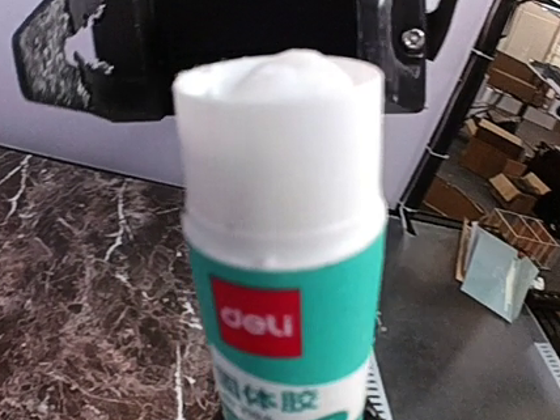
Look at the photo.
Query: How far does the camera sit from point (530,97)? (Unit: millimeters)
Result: 752 mm
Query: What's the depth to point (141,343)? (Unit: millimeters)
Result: 463 mm
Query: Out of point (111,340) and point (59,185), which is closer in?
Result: point (111,340)
